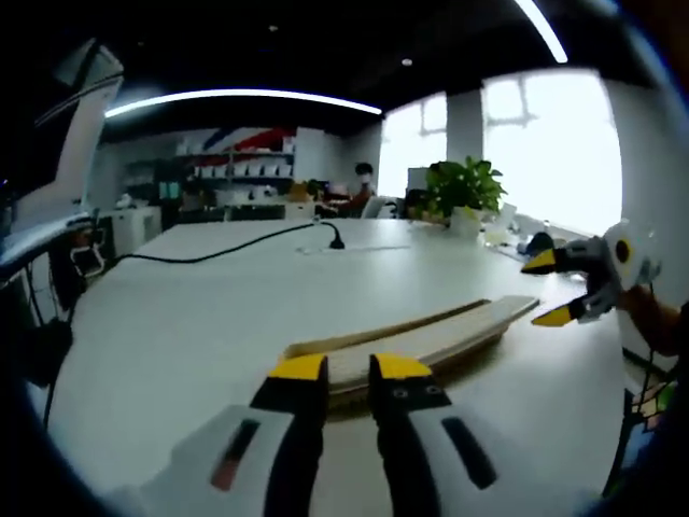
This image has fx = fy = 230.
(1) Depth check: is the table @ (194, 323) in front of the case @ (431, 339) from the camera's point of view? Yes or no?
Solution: No
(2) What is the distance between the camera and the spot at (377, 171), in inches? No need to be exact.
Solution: Approximately 167 inches
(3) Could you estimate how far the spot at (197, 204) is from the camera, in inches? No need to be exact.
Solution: Approximately 140 inches
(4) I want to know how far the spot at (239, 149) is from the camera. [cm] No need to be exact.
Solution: Approximately 396 centimeters
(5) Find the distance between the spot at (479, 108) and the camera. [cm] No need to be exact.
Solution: Approximately 204 centimeters
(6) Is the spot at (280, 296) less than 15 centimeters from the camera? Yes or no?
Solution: No
